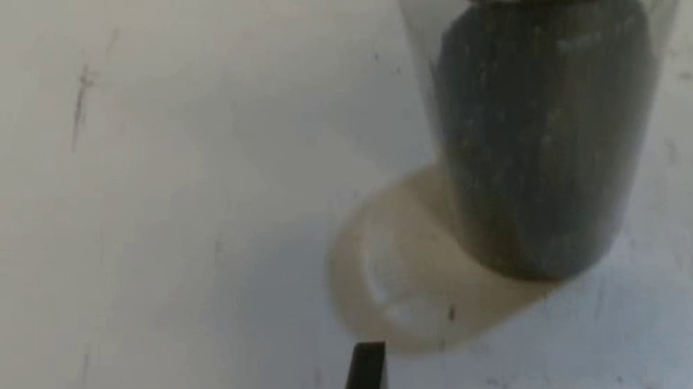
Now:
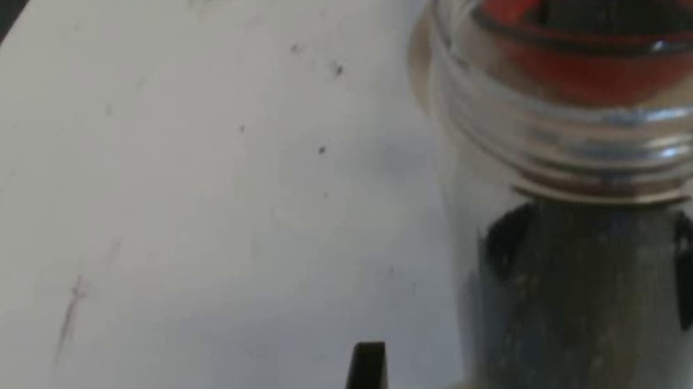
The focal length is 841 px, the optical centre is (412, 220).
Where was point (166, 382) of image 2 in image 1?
[174, 164]
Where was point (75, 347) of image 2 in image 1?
[89, 134]
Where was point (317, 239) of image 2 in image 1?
[305, 27]
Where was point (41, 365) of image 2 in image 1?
[59, 151]
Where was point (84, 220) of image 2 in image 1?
[82, 12]
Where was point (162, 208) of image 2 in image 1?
out of view
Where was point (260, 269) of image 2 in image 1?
[252, 58]
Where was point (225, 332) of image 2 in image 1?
[223, 118]
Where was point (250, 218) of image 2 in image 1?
[239, 7]
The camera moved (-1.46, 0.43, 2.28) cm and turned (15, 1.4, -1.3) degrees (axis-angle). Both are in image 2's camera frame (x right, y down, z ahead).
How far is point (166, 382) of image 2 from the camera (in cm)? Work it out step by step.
Same point in image 1: (174, 164)
Lens distortion: small
Without the rotation = (174, 164) rotated by (-15, -1.4, 1.3) degrees = (146, 381)
Disparity in x = 146 − 166 = -20 px
Pixels from centre = 146 − 412 = -266 px
Depth = (focal length × move right − pixels from centre × move ahead) / disparity = (841 × (-1.46) − (-266) × 2.28) / (-20) = (-1227.86 − (-606.48)) / (-20) = -621.38 / (-20) = 31.1 cm
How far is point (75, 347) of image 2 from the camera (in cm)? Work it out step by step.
Same point in image 1: (89, 134)
Lens distortion: small
Without the rotation = (89, 134) rotated by (-15, -1.4, 1.3) degrees = (62, 348)
Disparity in x = 62 − 75 = -13 px
Pixels from centre = 62 − 412 = -350 px
Depth = (focal length × move right − pixels from centre × move ahead) / disparity = (841 × (-1.46) − (-350) × 2.28) / (-13) = (-1227.86 − (-798)) / (-13) = -429.86 / (-13) = 33.1 cm
